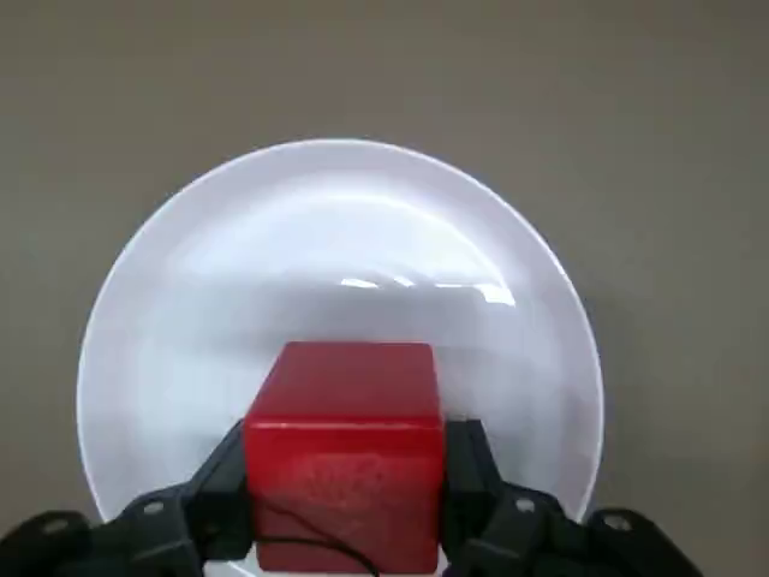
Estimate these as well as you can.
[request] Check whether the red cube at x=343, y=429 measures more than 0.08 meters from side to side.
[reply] No
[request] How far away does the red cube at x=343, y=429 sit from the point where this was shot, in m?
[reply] 0.109
